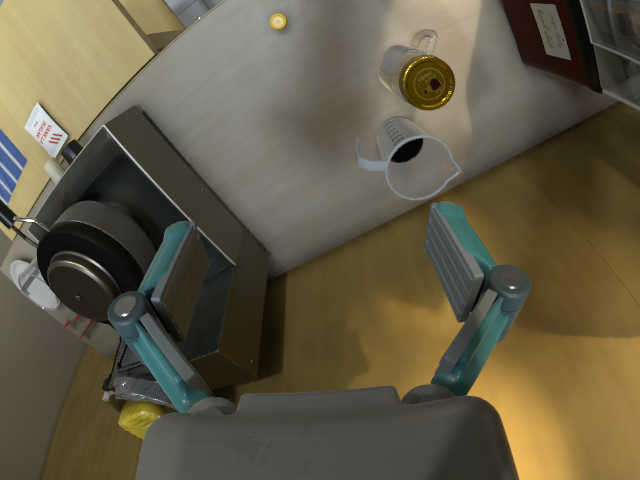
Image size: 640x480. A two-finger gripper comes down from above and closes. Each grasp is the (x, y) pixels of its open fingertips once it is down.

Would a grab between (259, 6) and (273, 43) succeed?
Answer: No

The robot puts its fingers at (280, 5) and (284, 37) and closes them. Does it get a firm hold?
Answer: Yes

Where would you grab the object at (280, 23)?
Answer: [[277, 37], [280, 6]]

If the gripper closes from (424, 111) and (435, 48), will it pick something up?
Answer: Yes

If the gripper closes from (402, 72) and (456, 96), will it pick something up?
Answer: No

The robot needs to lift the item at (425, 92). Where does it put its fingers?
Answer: [[405, 107], [437, 50]]

